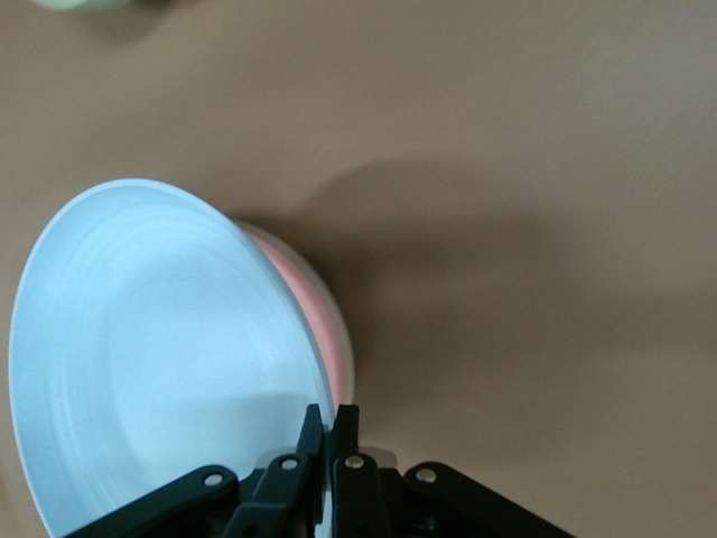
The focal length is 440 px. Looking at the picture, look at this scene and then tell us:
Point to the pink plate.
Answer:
(308, 308)

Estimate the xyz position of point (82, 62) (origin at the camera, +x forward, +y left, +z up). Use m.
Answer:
(0.336, 0.219, 0.163)

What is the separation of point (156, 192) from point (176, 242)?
26 millimetres

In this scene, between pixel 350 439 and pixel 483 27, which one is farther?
pixel 483 27

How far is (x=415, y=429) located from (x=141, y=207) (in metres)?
0.211

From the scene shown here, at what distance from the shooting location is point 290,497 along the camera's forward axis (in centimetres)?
10.1

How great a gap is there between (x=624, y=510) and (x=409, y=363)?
145mm

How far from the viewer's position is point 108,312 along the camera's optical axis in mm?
221

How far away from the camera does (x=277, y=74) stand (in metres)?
0.275

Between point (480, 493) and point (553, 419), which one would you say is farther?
point (553, 419)

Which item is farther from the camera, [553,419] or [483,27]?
[553,419]

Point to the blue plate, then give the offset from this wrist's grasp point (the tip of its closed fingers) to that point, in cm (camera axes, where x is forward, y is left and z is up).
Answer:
[157,359], offset (5.4, 9.2, 1.5)

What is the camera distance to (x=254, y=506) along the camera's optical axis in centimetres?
9.3

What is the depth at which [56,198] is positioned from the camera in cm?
38.2

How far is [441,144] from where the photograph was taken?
245 mm

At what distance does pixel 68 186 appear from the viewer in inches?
14.63

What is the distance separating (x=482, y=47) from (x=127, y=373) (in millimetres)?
253

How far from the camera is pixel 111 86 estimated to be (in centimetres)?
32.9

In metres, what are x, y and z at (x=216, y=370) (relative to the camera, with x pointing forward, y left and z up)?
(0.206, 0.069, -0.048)
